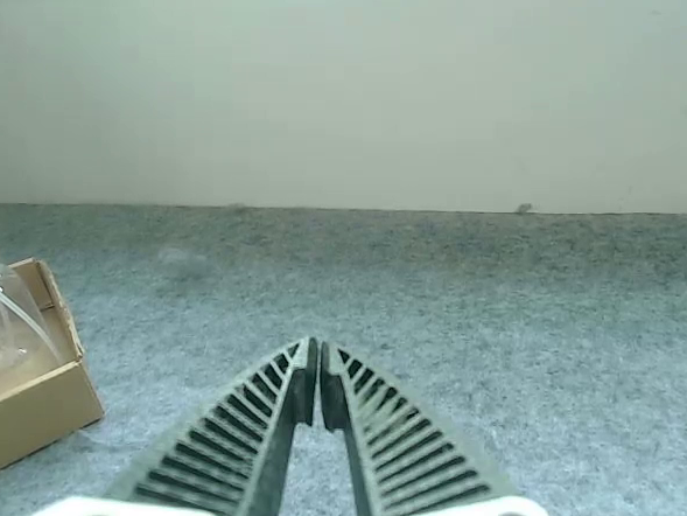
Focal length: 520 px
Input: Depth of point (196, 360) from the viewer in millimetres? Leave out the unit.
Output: 334
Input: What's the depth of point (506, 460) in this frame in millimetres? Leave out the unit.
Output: 245
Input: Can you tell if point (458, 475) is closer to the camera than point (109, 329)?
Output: Yes
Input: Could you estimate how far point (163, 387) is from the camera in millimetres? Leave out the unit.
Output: 317
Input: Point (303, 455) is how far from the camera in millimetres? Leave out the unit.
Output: 262
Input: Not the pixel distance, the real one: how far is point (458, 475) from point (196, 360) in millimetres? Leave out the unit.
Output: 271
